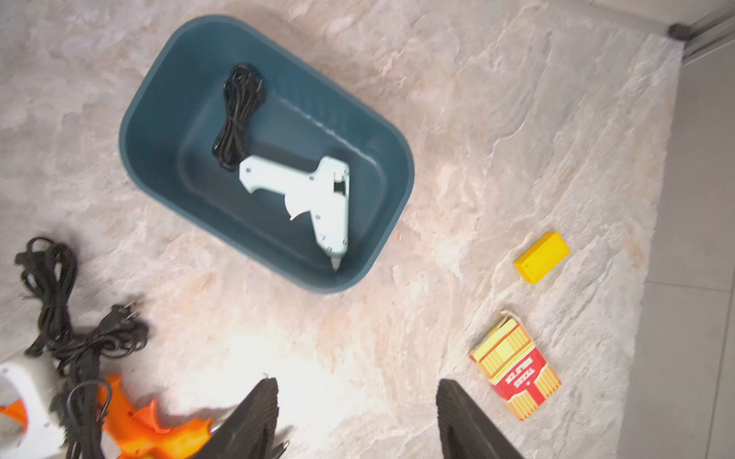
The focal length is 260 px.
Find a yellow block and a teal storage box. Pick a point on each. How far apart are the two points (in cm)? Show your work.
Yellow block: at (547, 252), depth ≈ 31.5 cm
Teal storage box: at (310, 121), depth ≈ 30.3 cm
Difference in the image plane ≈ 32.3 cm
Depth difference = 31.5 - 30.3 = 1.2 cm
Distance = √(difference in the image plane² + depth difference²) = √(32.3² + 1.2²) = 32.3 cm
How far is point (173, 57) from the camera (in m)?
0.233
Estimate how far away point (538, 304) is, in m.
0.330
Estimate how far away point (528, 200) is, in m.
0.328
